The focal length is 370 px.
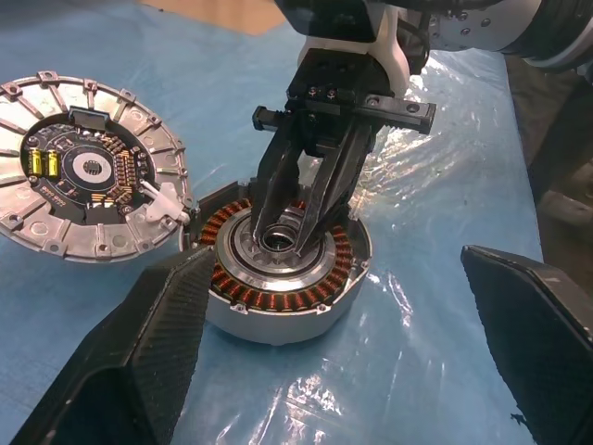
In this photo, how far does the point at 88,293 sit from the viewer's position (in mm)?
176

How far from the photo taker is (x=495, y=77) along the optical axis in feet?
1.595

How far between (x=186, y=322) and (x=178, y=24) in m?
0.489

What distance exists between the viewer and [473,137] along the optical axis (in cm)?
35.0

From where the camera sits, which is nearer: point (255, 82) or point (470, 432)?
point (470, 432)

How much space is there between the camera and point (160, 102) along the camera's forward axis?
314 mm

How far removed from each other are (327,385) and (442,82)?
16.04 inches

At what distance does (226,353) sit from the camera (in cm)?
16.1

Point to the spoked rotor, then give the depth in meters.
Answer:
(283,268), 0.168 meters

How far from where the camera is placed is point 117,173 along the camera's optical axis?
6.69 inches

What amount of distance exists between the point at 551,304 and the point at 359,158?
0.120 meters

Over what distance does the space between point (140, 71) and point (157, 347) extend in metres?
0.357

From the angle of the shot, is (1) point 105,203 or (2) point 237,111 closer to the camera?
(1) point 105,203

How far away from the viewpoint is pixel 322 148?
0.646ft

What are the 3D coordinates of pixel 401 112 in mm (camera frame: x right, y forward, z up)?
(45, 166, 52)

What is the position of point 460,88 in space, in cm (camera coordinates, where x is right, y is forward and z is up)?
(19.2, 43.9, 16.8)

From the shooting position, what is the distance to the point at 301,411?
0.150m

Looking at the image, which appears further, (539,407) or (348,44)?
(348,44)
